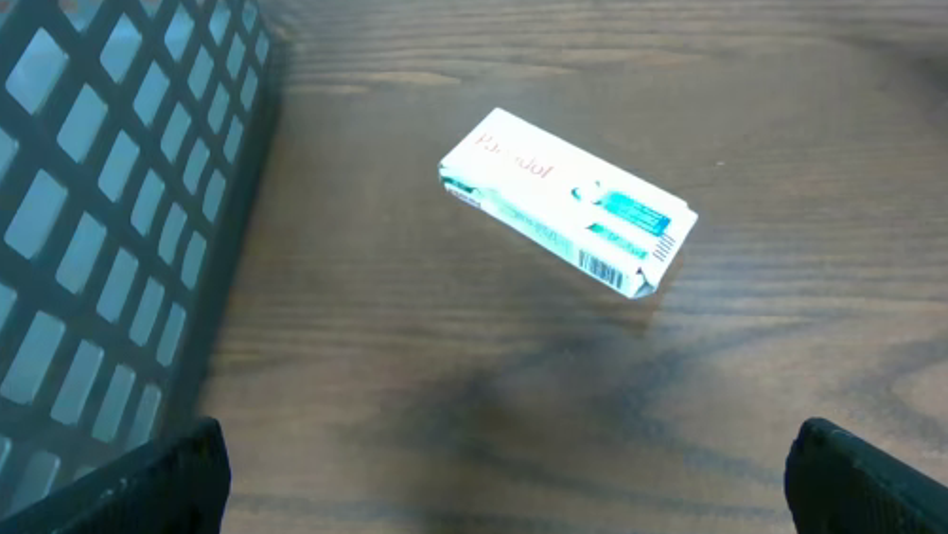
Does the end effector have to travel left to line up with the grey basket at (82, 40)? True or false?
True

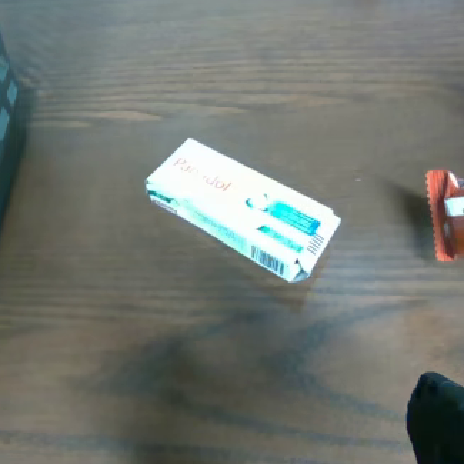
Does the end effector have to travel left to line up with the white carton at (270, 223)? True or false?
False

